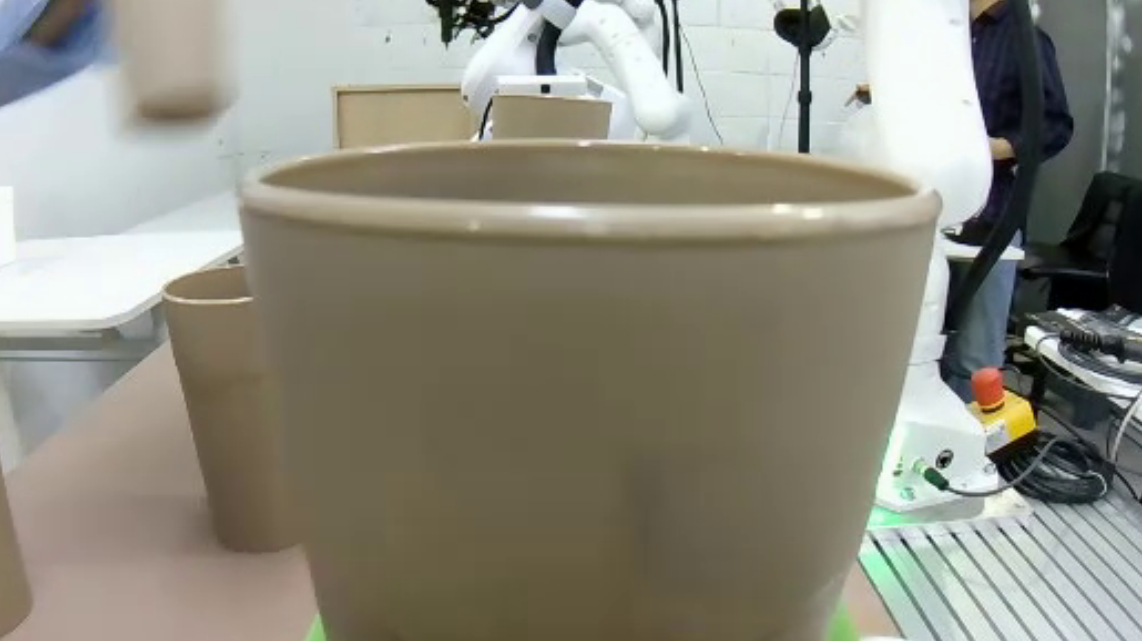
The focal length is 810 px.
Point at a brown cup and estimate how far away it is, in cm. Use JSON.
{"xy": [209, 307], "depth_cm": 40.5}
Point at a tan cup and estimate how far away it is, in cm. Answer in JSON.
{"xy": [588, 375], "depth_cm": 6.5}
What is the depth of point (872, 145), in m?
0.667
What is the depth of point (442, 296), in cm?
6.5
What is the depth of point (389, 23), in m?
3.131
